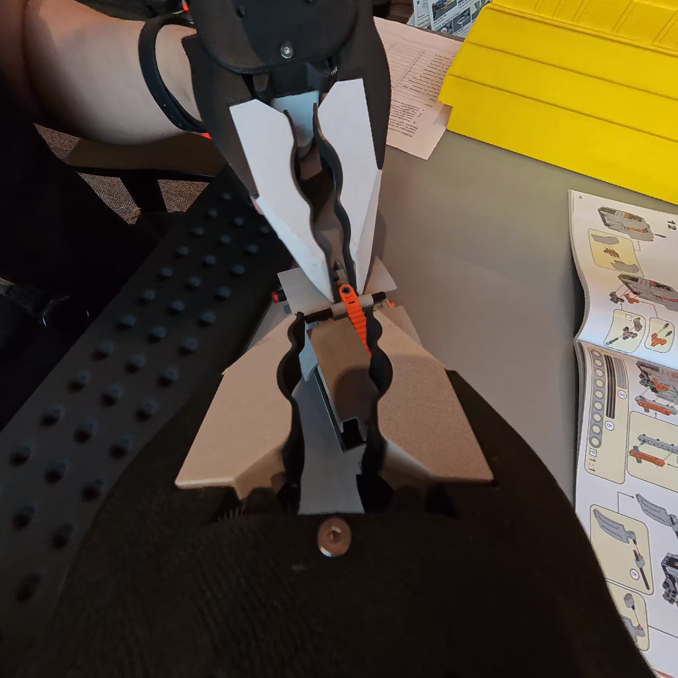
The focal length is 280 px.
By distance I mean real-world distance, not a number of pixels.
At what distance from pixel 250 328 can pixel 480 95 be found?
1.063 feet

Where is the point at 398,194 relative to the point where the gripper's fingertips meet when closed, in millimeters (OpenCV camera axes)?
(61, -130, 129)

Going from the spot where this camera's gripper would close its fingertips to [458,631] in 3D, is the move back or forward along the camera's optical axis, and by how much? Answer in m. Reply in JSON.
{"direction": "back", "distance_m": 0.113}

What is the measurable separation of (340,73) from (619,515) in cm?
29.1

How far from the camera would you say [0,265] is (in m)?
0.17

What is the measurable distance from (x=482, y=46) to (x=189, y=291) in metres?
0.33

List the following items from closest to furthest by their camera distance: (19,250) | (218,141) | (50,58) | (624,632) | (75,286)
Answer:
1. (624,632)
2. (218,141)
3. (19,250)
4. (75,286)
5. (50,58)

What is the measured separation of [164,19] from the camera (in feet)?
0.63

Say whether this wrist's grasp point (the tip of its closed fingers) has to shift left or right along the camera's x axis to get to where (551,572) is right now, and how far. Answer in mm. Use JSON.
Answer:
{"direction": "right", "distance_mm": 38}

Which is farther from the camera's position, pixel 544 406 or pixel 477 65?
pixel 477 65

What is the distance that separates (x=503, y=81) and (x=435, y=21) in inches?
47.75

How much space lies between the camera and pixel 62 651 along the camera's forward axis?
0.04m

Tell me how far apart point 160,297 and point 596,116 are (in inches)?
16.03

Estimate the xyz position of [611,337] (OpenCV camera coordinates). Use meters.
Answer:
(0.207, -0.001, 0.217)

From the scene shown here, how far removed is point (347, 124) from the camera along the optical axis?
0.14 meters

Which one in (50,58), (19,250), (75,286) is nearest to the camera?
(19,250)

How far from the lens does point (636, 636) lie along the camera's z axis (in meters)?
0.15

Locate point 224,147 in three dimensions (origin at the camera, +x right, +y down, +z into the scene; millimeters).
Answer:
(-54, -90, 133)

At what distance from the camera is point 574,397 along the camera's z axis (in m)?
0.21

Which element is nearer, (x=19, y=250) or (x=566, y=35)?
(x=19, y=250)

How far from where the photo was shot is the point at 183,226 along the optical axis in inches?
8.88

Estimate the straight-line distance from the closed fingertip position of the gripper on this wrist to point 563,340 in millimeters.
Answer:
192

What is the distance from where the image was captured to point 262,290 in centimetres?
21.1

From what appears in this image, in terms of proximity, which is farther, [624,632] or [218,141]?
[218,141]

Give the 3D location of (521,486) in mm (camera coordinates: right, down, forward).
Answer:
(39, 32, 62)

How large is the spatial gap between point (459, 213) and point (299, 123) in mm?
180

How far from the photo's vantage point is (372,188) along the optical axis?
0.14 m
